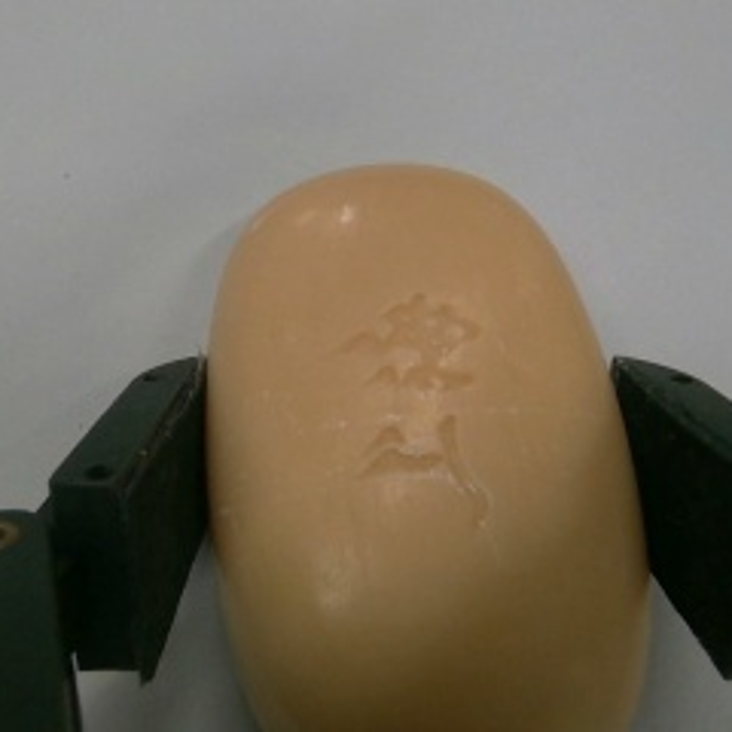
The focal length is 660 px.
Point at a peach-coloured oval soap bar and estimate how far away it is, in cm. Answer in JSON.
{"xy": [431, 535], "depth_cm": 7.1}
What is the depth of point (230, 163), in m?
0.129
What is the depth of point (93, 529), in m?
0.065
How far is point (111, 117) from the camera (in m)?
0.134
